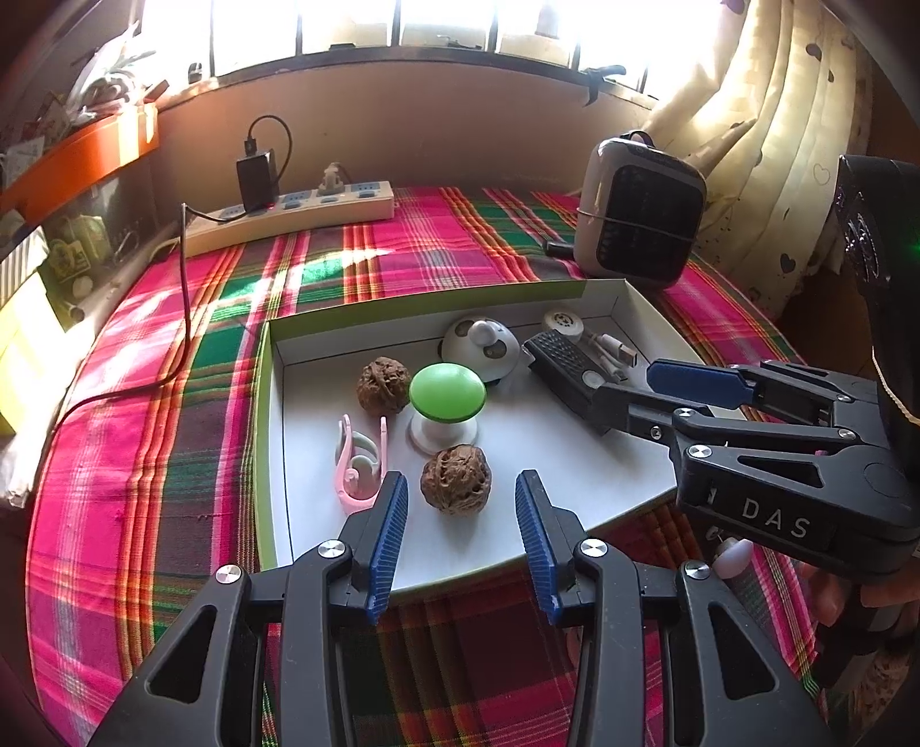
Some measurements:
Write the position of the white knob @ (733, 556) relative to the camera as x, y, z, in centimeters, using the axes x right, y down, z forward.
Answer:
(12.8, 7.8, 11.6)
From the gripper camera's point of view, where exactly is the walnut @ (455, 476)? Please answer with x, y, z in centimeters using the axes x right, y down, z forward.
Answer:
(-0.2, 3.2, 13.0)
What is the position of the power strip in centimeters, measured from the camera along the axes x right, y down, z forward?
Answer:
(-9.6, -19.9, 32.5)
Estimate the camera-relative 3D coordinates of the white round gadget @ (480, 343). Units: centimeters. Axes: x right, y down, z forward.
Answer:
(1.1, -2.5, 19.0)
